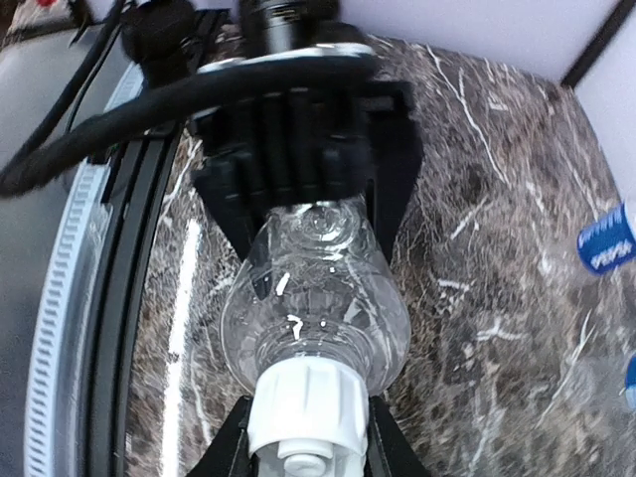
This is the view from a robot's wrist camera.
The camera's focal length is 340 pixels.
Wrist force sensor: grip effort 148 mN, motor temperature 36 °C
Query: Find the real distance, not the image one, between the spot at pixel (455, 185) and the unlabelled bottle at (315, 298).
Result: Approx. 32.9 cm.
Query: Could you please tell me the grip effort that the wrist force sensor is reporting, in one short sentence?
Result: The grip effort is 148 mN.
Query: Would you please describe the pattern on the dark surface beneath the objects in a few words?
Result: Marbled, with pale streaky veins
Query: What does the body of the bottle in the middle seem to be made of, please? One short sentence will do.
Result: It seems to be made of clear plastic.
Query: Given the spot at pixel (455, 185) and the spot at pixel (512, 373), return the one closer to the camera.
Result: The spot at pixel (512, 373).
Query: which one is more distant the unlabelled bottle at (315, 298) or the spot at pixel (520, 350)
Result: The spot at pixel (520, 350).
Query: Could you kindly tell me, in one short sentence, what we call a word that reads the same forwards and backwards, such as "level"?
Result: Such a word is called a palindrome.
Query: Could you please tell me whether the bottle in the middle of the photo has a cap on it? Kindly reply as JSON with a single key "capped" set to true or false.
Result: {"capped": true}
Query: What is the depth value of the spot at pixel (94, 90)?
Result: Approx. 40.6 cm.
